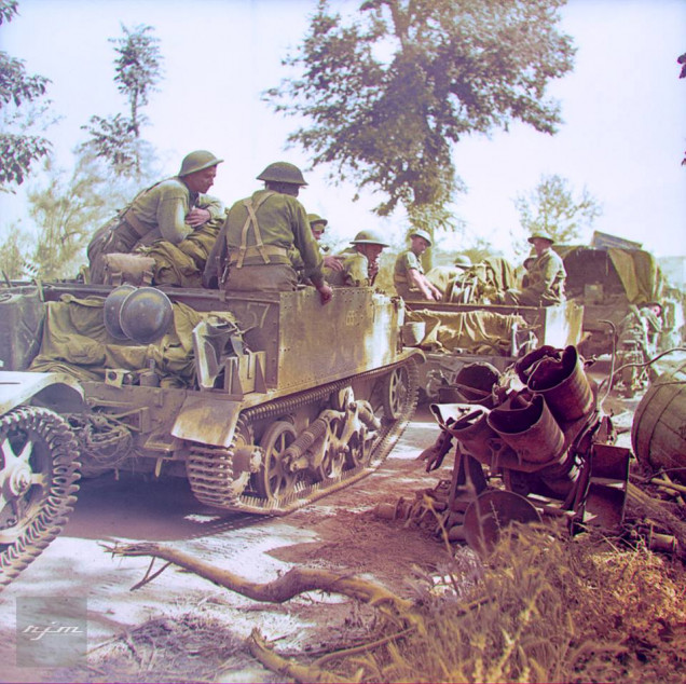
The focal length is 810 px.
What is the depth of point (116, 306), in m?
5.680
